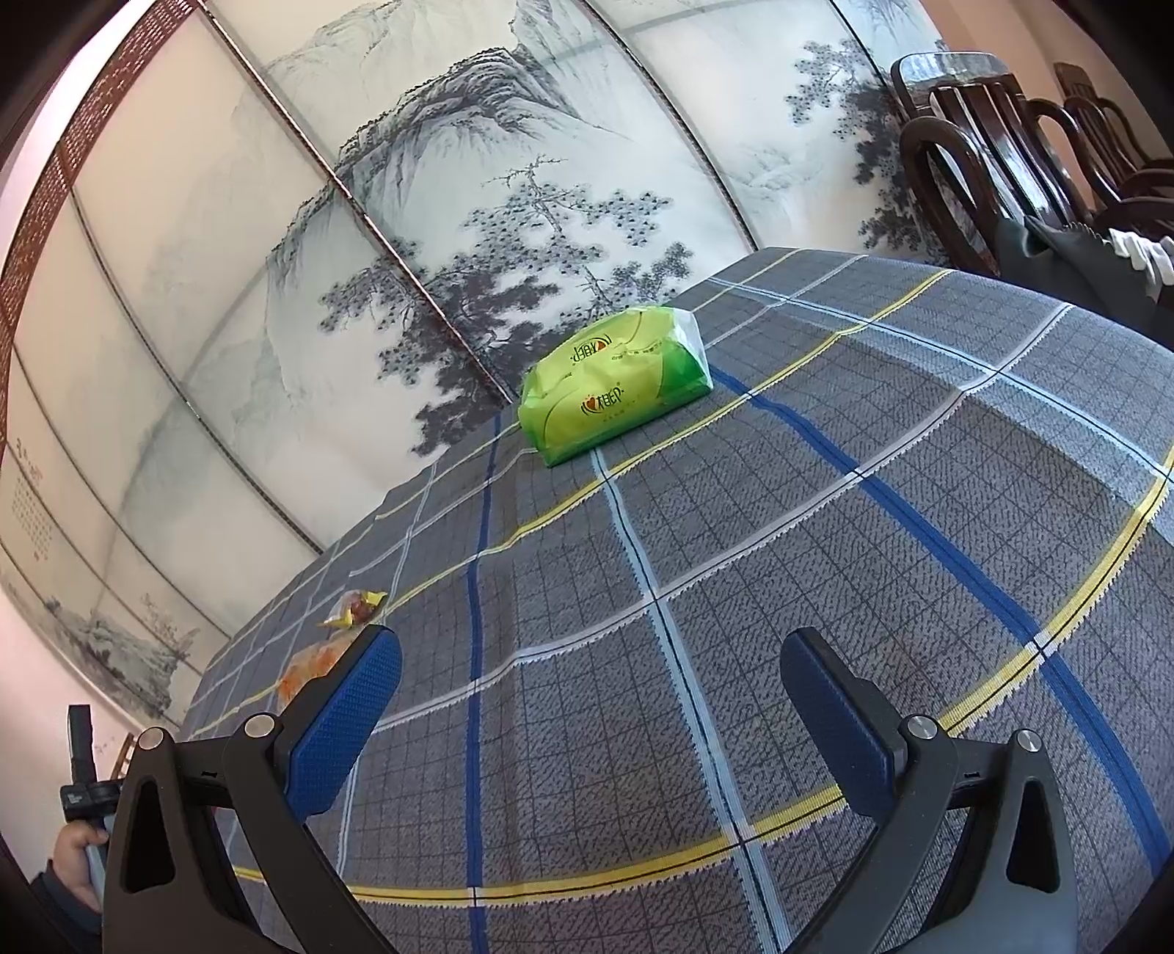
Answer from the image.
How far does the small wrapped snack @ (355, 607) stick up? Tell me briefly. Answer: In this pose, the height of the small wrapped snack @ (355, 607) is 24 millimetres.
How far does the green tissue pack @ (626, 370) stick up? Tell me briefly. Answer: In this pose, the height of the green tissue pack @ (626, 370) is 58 millimetres.
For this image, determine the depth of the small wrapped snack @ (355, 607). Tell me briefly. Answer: The small wrapped snack @ (355, 607) sits 327 millimetres from the camera.
